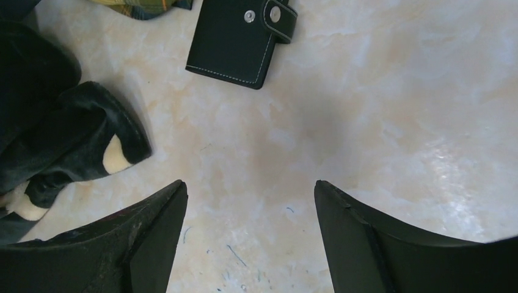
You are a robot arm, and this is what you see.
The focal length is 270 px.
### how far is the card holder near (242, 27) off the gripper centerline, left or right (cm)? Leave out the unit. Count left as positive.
0.9

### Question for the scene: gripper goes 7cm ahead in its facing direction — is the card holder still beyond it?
yes

